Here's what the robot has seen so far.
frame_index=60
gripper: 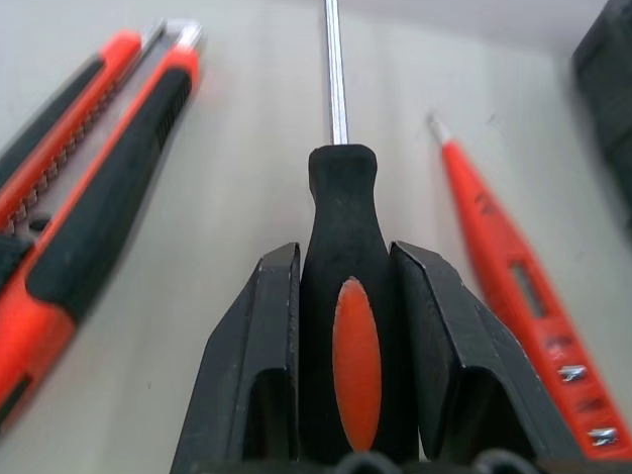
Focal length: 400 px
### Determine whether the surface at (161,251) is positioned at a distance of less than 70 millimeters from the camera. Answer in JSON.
{"result": false}

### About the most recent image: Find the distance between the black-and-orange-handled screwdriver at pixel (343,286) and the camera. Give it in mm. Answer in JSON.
{"result_mm": 81}

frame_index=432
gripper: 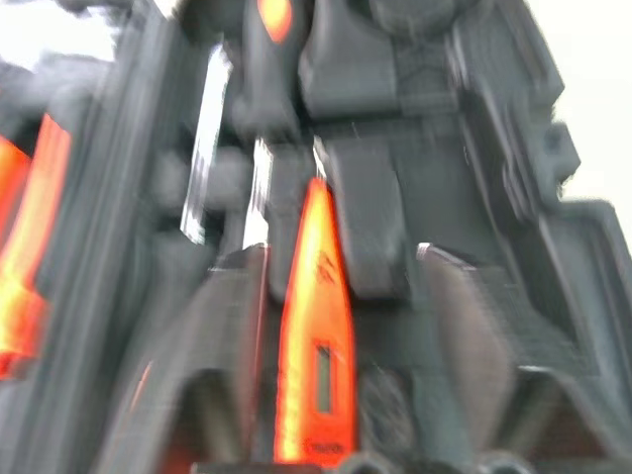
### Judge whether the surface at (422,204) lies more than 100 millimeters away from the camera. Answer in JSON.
{"result": true}

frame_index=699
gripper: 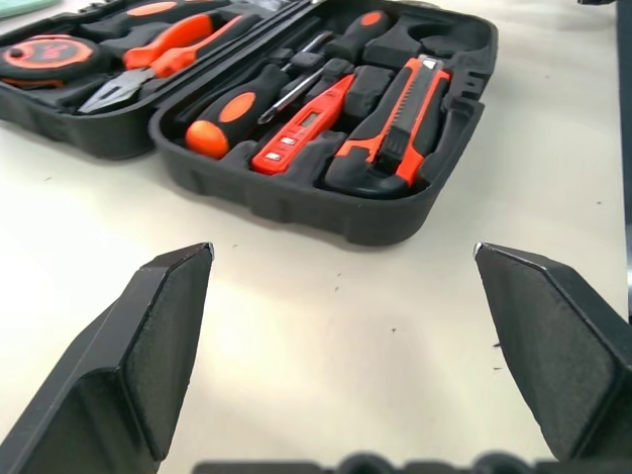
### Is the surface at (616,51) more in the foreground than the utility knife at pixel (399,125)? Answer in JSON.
{"result": false}

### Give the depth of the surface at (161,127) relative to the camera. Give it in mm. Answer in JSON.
{"result_mm": 192}

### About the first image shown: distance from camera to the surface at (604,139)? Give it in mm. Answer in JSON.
{"result_mm": 154}

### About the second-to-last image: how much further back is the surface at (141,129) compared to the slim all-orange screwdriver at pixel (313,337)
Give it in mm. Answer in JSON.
{"result_mm": 42}

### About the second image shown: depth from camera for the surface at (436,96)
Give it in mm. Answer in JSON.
{"result_mm": 145}

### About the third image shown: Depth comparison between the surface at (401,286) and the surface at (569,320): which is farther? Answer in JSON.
{"result": "surface at (401,286)"}

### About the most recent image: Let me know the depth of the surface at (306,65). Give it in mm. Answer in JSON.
{"result_mm": 247}

